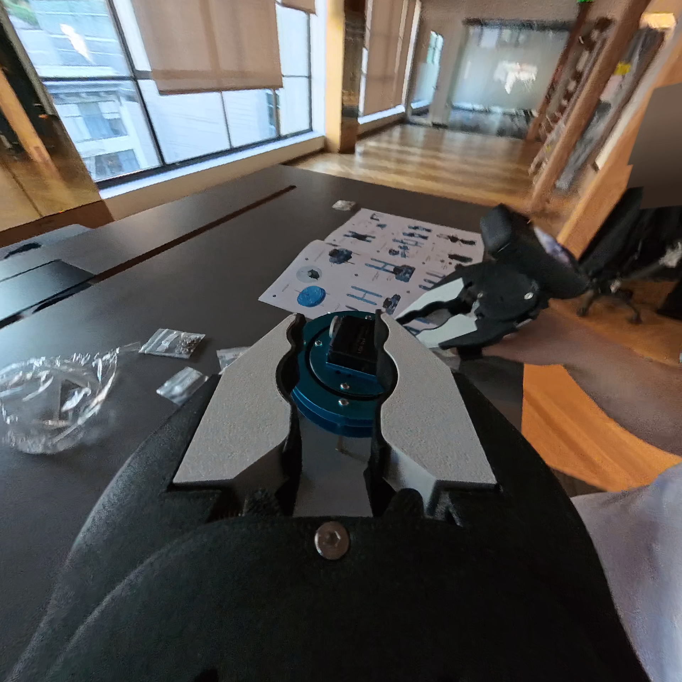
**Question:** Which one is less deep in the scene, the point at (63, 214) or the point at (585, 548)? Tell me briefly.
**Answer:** the point at (585, 548)

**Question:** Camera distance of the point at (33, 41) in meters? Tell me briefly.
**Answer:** Estimated at 2.33 meters.

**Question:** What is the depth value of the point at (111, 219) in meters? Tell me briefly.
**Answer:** Around 2.63 meters.

